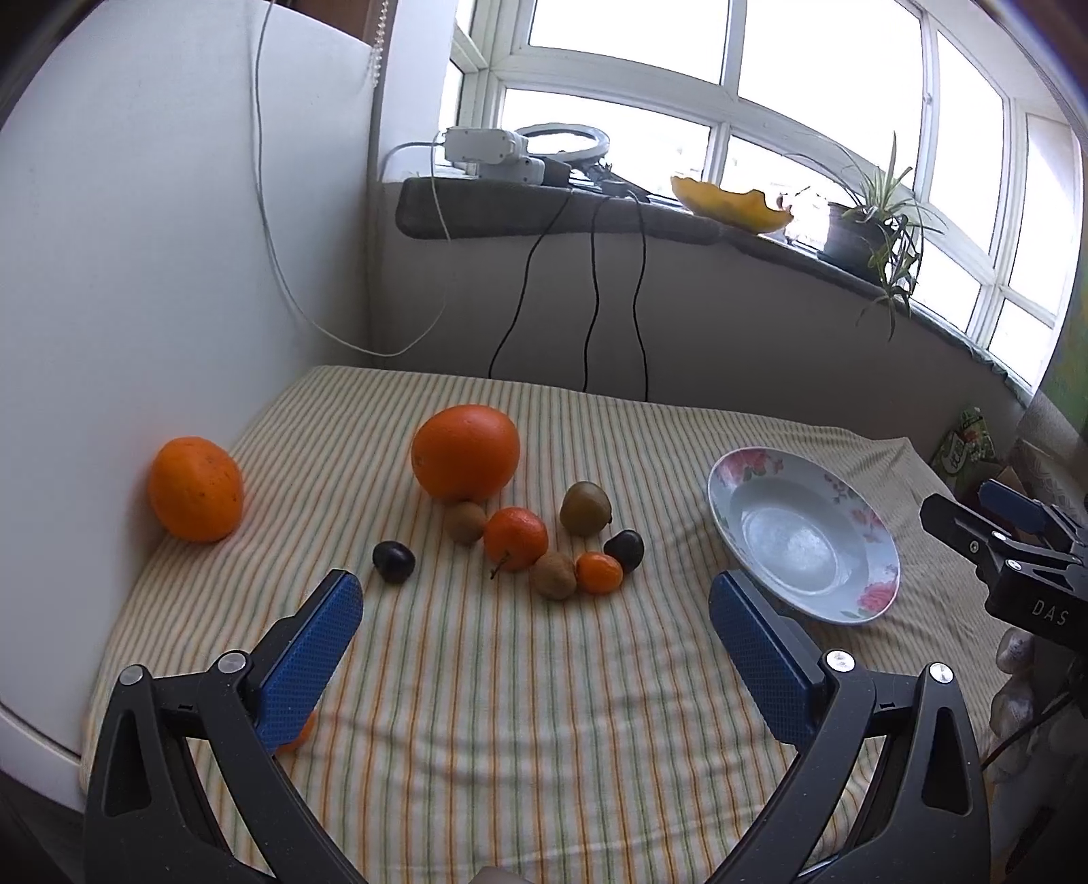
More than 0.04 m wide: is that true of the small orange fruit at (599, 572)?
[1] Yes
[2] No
2
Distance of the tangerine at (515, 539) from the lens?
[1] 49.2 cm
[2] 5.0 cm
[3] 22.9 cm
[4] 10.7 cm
3
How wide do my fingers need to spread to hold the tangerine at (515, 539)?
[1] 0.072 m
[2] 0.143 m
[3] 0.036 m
3
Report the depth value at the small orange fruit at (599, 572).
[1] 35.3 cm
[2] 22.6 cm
2
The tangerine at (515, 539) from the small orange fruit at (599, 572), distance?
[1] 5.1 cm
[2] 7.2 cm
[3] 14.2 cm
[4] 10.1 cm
1
